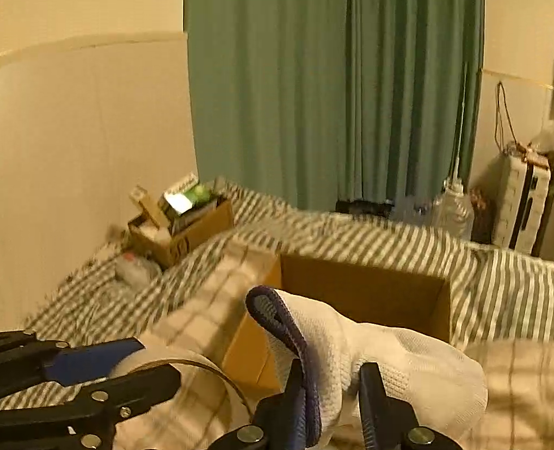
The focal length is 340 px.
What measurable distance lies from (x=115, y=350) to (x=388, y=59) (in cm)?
244.2

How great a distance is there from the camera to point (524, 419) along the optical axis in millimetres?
247

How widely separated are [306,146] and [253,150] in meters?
0.533

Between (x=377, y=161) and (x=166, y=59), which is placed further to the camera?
(x=377, y=161)

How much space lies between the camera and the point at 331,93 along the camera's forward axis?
2.074 metres

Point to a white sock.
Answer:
(389, 370)

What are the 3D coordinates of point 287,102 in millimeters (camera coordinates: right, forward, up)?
(34, 1580, 604)

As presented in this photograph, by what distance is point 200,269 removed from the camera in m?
0.587

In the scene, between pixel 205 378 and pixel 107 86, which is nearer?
pixel 205 378

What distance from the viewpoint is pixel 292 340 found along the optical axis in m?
0.106

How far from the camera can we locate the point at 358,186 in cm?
252.5

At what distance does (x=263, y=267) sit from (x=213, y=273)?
8.1cm

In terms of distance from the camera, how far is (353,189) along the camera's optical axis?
8.296ft

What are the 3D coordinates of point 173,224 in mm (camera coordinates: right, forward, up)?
(-222, 695, 7)

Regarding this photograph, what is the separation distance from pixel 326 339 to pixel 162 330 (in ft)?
1.142

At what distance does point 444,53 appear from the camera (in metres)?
1.890

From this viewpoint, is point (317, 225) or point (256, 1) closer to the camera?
point (317, 225)

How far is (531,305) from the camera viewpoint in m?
0.388
